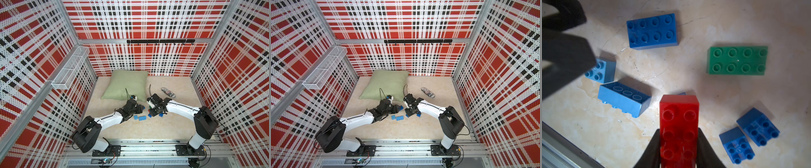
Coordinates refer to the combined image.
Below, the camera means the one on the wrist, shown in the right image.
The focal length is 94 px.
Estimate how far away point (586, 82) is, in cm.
16.8
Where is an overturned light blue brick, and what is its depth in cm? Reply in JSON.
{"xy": [623, 98], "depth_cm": 12.6}
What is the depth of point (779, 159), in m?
0.140
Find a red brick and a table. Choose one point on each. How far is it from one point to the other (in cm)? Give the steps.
Red brick: pixel (679, 113), depth ≈ 7.6 cm
Table: pixel (687, 72), depth ≈ 14.2 cm
Offset across the image ≈ 4.0 cm
Depth offset = 14.2 - 7.6 = 6.6 cm
Distance = sqrt(offset across the image^2 + depth offset^2) = sqrt(4.0^2 + 6.6^2) = 7.7 cm
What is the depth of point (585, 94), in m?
0.171
